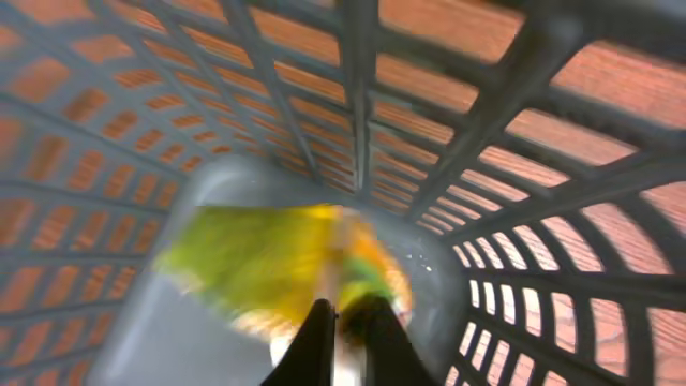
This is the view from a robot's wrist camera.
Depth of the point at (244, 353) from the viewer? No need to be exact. 256 millimeters
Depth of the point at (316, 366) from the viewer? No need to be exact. 63 millimeters
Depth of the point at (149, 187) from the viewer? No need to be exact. 229 millimeters
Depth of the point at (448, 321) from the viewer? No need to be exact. 242 millimeters
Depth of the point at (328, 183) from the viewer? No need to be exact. 245 millimeters
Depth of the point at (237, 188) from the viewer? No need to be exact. 273 millimeters
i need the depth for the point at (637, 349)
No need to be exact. 99 millimeters
